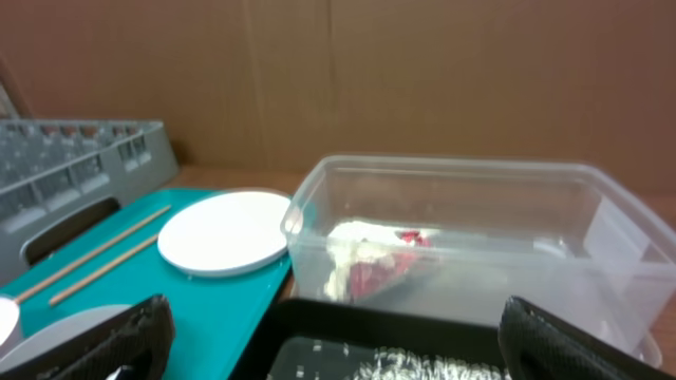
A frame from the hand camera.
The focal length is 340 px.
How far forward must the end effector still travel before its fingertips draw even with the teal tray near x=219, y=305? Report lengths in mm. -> Estimated 201 mm.
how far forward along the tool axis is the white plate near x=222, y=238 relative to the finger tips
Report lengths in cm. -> About 31.6 cm, forward only.
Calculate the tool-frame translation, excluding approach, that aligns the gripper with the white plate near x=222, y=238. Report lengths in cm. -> Go 15.3 cm to the left and 17.9 cm down.
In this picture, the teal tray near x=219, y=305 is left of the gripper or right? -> Left, I think.
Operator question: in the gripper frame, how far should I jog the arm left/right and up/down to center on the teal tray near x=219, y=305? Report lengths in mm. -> The sideways and vertical offset from the gripper's axis to the teal tray near x=219, y=305 is 122 mm to the left and 189 mm down.
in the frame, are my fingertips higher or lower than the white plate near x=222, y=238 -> The fingertips are lower in the frame.
